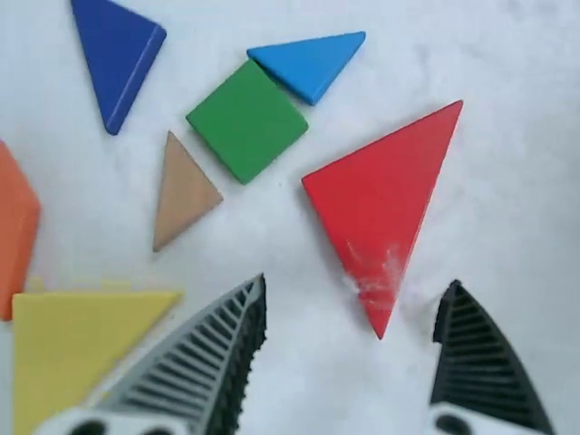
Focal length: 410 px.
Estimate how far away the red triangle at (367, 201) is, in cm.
15.5
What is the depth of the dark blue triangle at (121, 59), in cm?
16.4
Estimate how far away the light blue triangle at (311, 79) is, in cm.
15.4
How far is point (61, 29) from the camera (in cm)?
17.2
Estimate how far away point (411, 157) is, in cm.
15.5
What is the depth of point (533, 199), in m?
0.155
